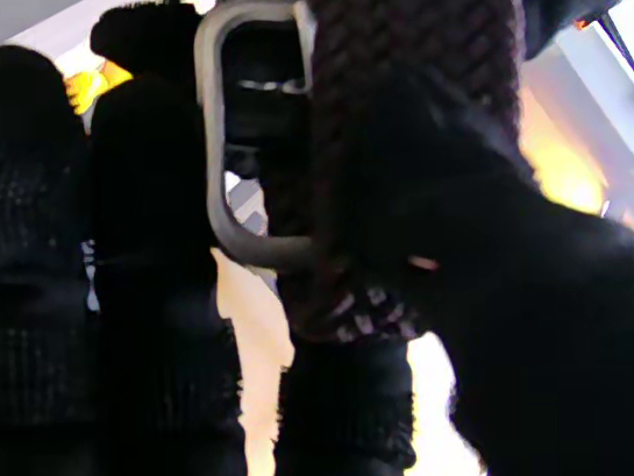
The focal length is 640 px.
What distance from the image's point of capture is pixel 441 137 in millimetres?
84

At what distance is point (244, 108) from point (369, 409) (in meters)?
0.056

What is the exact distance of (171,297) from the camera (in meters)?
0.103

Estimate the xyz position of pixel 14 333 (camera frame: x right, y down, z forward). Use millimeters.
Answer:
(-41, 13, 81)

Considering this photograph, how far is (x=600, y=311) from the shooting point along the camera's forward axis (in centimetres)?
6.5

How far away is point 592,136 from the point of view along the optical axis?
40.61 inches

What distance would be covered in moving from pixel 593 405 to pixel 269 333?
18.34 inches

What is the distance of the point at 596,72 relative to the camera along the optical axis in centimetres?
108.5

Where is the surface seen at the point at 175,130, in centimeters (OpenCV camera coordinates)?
(-2.4, -1.8, 10.5)

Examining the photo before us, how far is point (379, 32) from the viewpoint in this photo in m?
0.106

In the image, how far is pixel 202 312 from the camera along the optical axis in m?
0.105

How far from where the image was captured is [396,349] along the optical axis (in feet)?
0.391

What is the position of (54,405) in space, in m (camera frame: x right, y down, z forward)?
(-0.037, 0.024, 0.084)

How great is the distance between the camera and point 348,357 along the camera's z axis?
0.116m
